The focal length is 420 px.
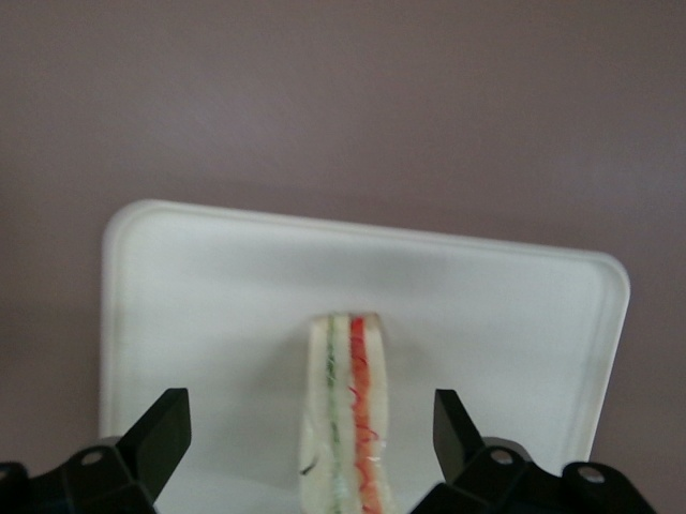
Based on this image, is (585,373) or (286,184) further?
(585,373)

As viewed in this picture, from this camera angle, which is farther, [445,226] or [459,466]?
[445,226]

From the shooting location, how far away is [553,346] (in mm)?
322

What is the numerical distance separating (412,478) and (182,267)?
0.794 feet

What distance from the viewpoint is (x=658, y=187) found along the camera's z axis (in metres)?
0.31

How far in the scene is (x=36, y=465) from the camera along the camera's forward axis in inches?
12.03

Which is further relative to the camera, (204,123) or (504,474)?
(204,123)

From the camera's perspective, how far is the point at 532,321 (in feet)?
1.04

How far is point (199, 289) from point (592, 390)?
1.031 feet

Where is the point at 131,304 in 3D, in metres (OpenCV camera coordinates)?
(-0.149, 0.029, 0.287)

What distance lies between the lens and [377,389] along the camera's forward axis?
0.977 feet

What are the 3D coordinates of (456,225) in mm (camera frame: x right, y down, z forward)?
(80, -27, 300)

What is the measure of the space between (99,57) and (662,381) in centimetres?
48.0

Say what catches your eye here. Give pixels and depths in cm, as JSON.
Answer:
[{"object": "cream tray", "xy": [215, 290], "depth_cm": 29.2}, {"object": "sandwich", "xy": [345, 419], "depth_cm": 29.3}]

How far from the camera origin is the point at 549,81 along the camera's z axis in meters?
0.29

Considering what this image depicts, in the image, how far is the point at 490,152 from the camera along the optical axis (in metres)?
0.29

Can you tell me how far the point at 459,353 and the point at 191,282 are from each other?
0.20m

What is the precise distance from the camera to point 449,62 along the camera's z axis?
0.919 ft
